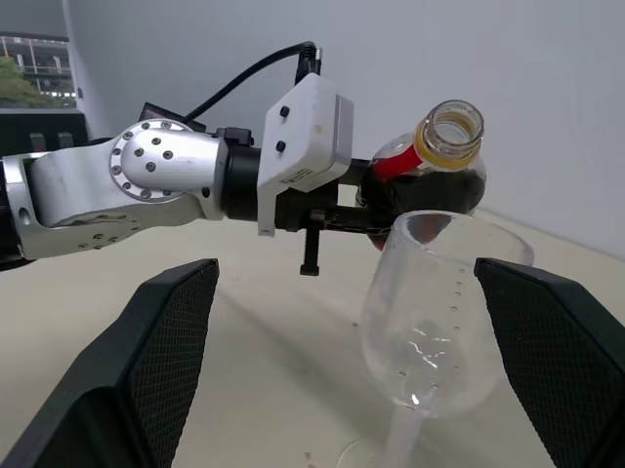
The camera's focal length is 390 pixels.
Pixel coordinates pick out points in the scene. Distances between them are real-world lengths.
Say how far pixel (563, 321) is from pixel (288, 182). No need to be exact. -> approx 6 inches
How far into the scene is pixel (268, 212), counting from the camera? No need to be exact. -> Around 9 inches.
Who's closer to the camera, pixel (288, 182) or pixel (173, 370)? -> The closer one is pixel (173, 370).
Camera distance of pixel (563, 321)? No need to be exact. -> It's roughly 3 inches from the lens.
